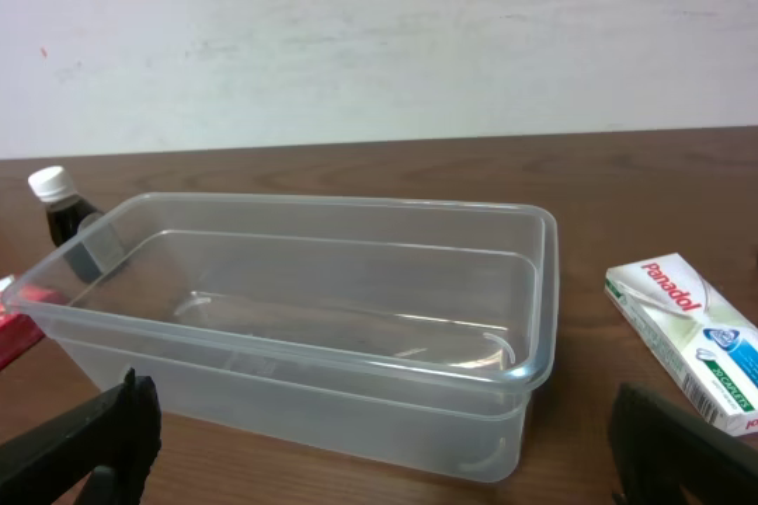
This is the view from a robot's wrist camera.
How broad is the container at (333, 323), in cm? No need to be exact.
15 cm.

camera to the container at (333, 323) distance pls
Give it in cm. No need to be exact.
35 cm.

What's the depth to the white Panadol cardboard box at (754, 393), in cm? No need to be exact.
23 cm.

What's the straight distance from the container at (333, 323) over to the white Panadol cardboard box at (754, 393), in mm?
257 mm.

